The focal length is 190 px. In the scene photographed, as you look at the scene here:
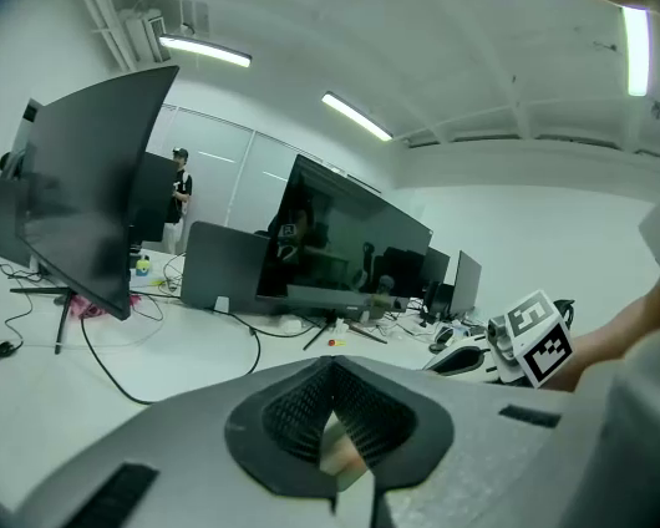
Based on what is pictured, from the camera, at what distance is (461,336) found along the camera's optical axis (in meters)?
0.823

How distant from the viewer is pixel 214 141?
2148 mm

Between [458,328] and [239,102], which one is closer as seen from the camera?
[458,328]

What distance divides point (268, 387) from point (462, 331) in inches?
44.06

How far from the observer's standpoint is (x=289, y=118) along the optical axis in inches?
99.94

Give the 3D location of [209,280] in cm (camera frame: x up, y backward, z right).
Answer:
(-4.8, -47.9, -34.1)

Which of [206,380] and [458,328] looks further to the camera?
[458,328]

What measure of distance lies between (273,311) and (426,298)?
3.114ft

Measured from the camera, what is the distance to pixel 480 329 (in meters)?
1.100

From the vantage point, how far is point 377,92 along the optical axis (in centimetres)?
244.5

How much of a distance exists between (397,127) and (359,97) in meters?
1.014

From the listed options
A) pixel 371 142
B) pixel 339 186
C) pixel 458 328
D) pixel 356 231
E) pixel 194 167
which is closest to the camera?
pixel 339 186

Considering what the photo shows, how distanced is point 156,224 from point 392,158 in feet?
14.036

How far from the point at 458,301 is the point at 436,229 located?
7.622 feet

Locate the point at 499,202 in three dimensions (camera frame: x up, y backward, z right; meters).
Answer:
(0.909, -2.143, 2.500)

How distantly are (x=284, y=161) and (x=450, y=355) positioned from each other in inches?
124.08

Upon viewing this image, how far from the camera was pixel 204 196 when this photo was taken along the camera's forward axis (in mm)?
2281

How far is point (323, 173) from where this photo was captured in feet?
1.438

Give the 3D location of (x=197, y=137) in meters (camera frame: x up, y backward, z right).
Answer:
(1.785, -2.017, -1.859)

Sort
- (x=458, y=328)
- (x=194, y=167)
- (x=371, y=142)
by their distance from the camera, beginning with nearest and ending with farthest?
(x=458, y=328), (x=194, y=167), (x=371, y=142)

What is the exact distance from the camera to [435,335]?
2.688ft

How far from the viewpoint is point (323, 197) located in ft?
1.495

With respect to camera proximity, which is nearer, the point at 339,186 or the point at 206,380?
the point at 206,380
